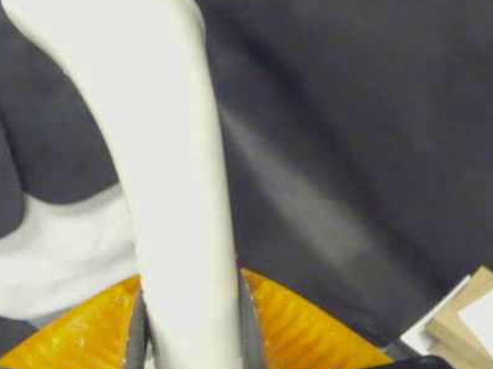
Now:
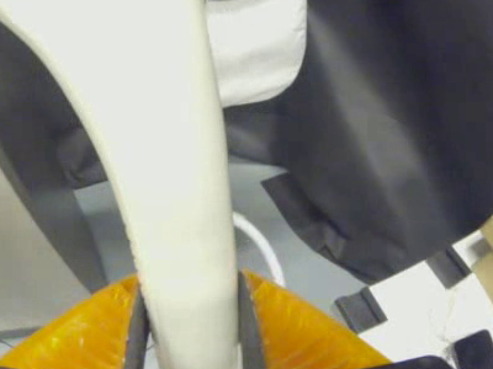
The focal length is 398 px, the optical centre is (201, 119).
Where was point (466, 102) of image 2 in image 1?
[397, 187]
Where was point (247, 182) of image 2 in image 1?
hidden
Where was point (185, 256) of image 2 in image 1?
moved
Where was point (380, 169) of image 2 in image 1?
[326, 247]
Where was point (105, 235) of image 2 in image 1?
hidden
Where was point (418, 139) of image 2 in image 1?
[358, 220]
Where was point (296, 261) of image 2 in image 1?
hidden
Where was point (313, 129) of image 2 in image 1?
[254, 215]
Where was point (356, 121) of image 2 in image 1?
[293, 206]
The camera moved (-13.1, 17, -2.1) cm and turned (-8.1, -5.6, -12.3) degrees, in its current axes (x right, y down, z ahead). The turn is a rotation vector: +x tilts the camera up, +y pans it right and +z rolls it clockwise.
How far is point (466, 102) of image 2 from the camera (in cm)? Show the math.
In image 1: (397, 187)
Lens distortion: too large to triangulate
Depth: about 65.2 cm
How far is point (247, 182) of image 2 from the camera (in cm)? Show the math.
In image 1: hidden, so can't triangulate
Depth: about 143.5 cm
